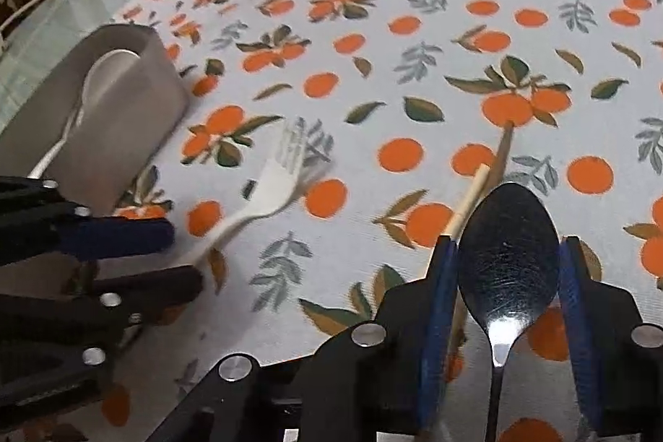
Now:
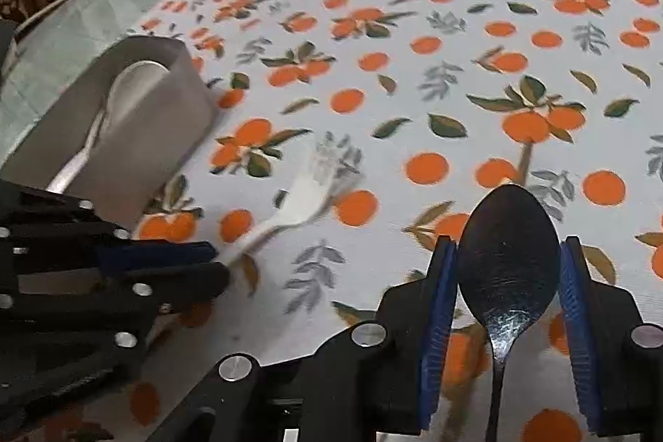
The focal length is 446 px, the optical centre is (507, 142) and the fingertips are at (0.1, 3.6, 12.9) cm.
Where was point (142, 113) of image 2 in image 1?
[112, 102]
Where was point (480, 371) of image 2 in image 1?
[455, 372]
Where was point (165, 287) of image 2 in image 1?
[135, 296]
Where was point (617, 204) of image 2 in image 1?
[604, 192]
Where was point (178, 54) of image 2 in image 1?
[149, 41]
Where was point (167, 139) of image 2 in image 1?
[139, 129]
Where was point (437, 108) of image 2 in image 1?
[413, 91]
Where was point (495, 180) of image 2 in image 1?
[472, 167]
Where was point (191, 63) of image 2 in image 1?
[164, 50]
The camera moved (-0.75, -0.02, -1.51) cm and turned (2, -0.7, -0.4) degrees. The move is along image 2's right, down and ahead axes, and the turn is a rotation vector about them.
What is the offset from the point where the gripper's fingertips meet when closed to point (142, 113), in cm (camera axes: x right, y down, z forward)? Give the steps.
Same point in image 1: (112, 102)
Lens distortion: too large to triangulate
Depth ≈ 18.6 cm
Right of the camera ≈ -20.3 cm
Down from the camera ≈ -1.6 cm
From the fingertips = (right, down, depth) - fingertips = (-20.3, -1.6, 18.6) - (0.1, 3.6, 12.9) = (-20.4, -5.2, 5.7) cm
Is that point where the fingertips would close? no
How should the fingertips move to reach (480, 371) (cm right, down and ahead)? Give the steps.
Same point in image 1: (455, 372)
Lens distortion: too large to triangulate
Depth ≈ 14.9 cm
Right of the camera ≈ -1.0 cm
Down from the camera ≈ 8.4 cm
From the fingertips = (right, down, depth) - fingertips = (-1.0, 8.4, 14.9) - (0.1, 3.6, 12.9) = (-1.1, 4.8, 2.0) cm
Is that point where the fingertips would close? no
